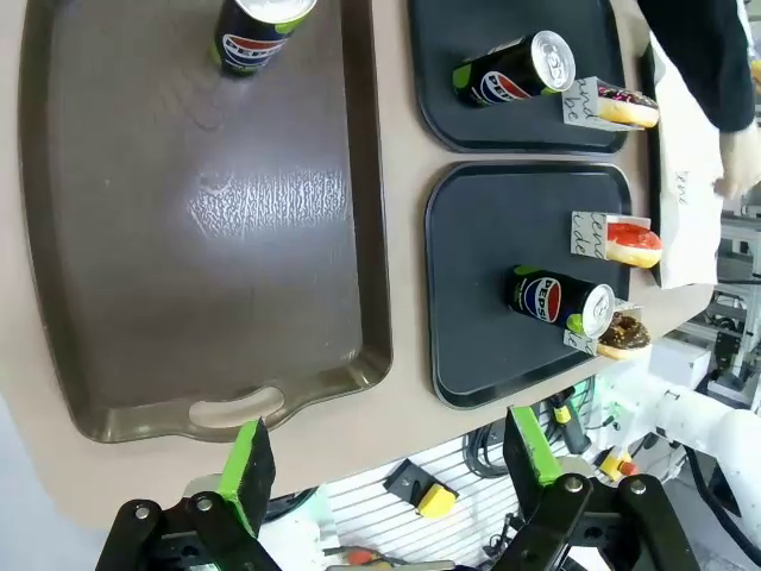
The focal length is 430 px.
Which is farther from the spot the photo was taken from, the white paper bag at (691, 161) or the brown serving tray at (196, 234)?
the white paper bag
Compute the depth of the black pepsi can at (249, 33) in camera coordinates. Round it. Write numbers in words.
twenty-one centimetres
